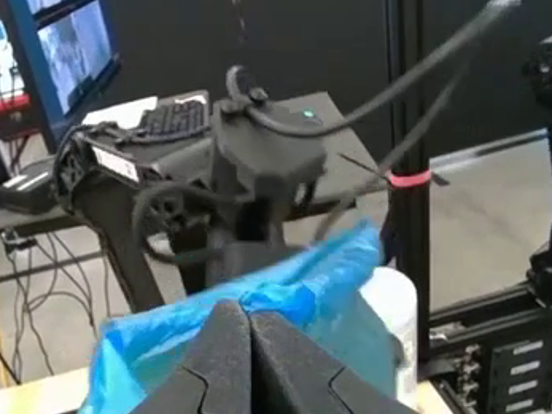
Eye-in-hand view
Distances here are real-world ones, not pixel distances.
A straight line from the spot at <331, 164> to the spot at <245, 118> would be 30.3 inches long.
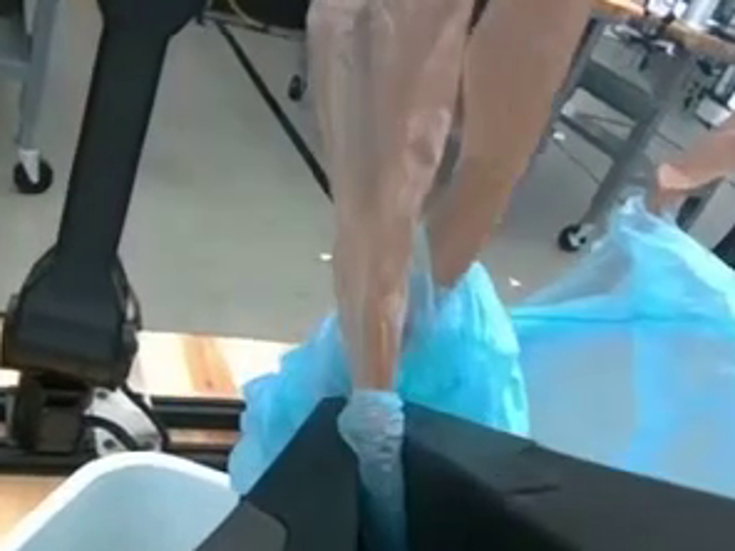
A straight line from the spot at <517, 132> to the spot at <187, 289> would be 86.2 inches long.
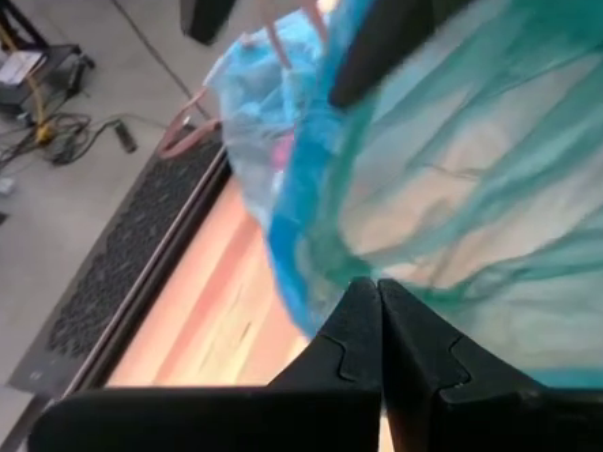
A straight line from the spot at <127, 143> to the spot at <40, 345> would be 59.2 inches long.
